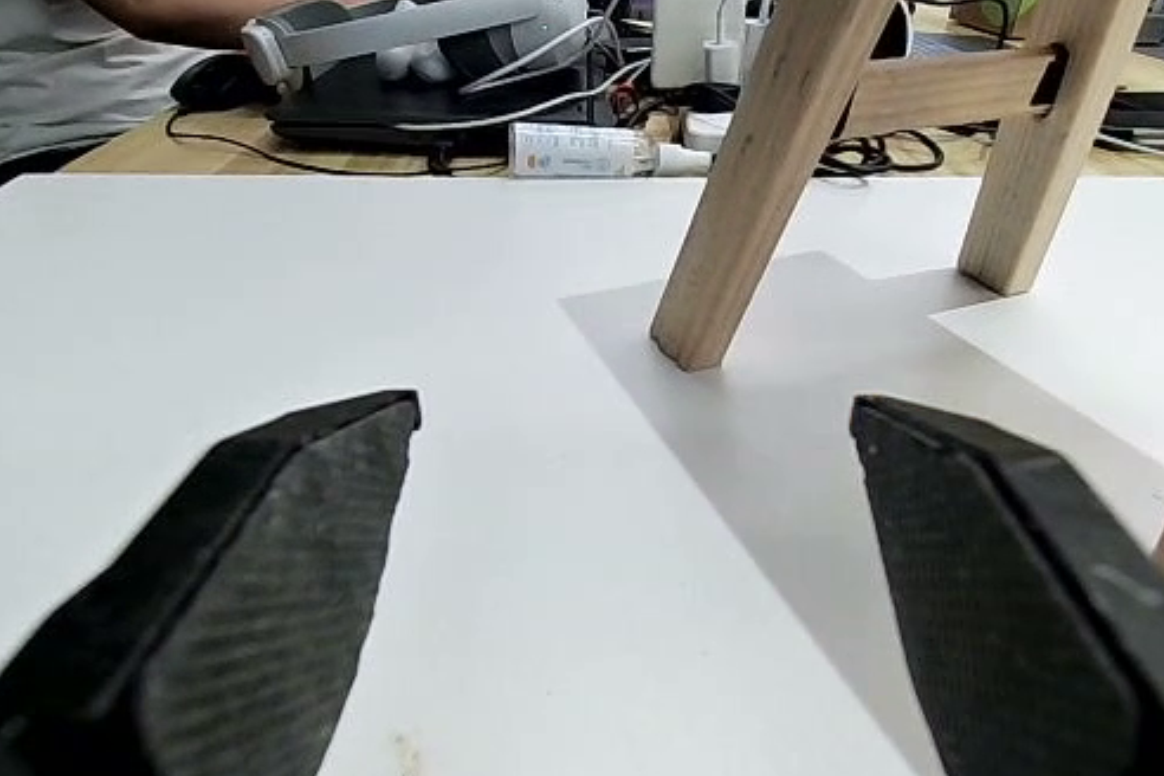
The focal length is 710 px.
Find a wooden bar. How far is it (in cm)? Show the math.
Pixel: (959, 88)
Opposite edges: (945, 57), (950, 123)
Apparent span = sqrt((950 - 945)^2 + (123 - 57)^2) = 66 px
Physical span ≈ 2.5 cm
Depth = focal length * physical span / apparent span = 710 * 2.5 / 66 = 26.9 cm
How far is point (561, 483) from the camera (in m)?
0.243
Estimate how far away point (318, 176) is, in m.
0.490
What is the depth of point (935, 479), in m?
0.076
